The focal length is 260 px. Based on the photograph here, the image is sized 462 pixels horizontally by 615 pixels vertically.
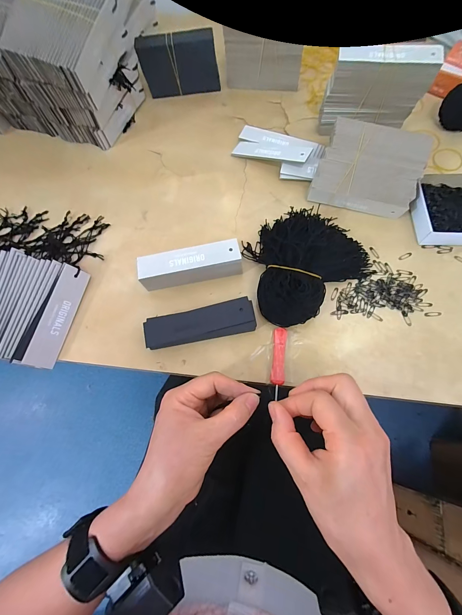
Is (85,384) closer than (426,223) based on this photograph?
No

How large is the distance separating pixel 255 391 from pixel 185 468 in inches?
3.33

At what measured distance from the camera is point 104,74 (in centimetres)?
37.5

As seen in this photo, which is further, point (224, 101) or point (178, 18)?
point (178, 18)

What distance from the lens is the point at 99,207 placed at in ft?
1.313

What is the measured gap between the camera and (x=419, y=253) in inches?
13.74

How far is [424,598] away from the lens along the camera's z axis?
178 mm

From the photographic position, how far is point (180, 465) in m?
0.203

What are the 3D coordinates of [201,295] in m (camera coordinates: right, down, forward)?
(-0.038, -0.016, 0.341)

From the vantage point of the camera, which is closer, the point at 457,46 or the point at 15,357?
the point at 15,357

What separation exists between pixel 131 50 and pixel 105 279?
0.379 meters

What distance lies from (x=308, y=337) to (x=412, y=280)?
15.7 centimetres

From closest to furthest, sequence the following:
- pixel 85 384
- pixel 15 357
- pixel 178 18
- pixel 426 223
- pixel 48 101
1. pixel 15 357
2. pixel 426 223
3. pixel 48 101
4. pixel 178 18
5. pixel 85 384

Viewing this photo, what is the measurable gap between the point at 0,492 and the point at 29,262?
1115 mm

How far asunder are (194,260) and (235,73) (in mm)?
384

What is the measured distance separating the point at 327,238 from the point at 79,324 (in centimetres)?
33.5

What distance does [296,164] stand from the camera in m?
0.395

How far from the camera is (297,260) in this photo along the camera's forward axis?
12.08 inches

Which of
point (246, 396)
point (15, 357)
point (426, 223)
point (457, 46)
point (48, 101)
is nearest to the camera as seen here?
point (246, 396)

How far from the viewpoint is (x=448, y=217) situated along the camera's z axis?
1.159 feet

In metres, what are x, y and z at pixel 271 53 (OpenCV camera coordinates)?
(0.067, -0.421, 0.434)

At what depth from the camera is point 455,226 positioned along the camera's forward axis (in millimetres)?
350

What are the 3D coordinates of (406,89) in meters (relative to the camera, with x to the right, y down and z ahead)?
(0.241, -0.301, 0.362)
